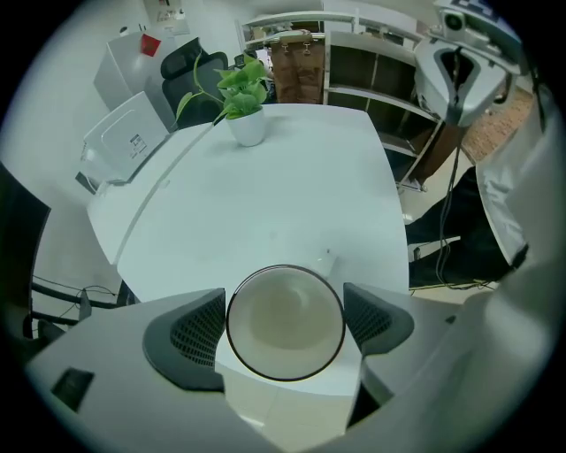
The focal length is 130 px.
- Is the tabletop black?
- No, it's white.
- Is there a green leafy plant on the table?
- Yes, in a white pot.
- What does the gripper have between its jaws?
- It is holding a round white cup or bowl with a dark rim.
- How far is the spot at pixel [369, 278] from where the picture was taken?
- About 6.3 inches
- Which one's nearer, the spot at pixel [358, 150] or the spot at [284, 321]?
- The spot at [284, 321]
